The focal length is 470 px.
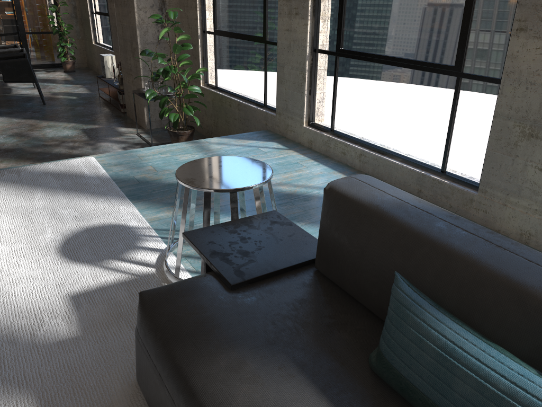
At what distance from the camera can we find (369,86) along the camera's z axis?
3.45m

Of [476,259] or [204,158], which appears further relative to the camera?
[204,158]

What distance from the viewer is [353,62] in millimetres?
3547

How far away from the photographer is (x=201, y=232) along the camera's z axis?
1.80 m

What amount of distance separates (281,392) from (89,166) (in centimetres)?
298

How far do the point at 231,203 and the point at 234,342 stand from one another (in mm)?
847

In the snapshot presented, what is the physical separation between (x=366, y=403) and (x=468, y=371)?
0.83ft

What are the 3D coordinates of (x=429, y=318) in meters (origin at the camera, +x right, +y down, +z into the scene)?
(0.35, 0.25, 1.03)

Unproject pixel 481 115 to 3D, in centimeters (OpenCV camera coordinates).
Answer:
(122, -51, 272)

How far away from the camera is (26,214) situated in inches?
111

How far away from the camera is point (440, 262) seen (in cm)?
113

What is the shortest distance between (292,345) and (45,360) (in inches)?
39.7

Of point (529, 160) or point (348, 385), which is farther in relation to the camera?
point (529, 160)

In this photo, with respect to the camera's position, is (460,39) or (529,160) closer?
(529,160)

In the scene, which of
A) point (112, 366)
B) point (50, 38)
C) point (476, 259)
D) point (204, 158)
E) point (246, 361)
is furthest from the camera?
point (50, 38)

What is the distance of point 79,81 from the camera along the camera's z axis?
965 cm

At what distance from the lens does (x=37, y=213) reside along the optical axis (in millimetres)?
2821

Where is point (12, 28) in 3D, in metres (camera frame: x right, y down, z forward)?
(-5.80, -3.92, 10.53)

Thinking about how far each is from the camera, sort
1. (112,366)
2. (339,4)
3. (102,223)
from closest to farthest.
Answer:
(112,366) → (102,223) → (339,4)

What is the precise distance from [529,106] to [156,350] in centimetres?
217

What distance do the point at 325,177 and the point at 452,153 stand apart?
2.98ft

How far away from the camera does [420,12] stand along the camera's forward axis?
2.94 metres

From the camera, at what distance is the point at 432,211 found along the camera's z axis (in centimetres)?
129
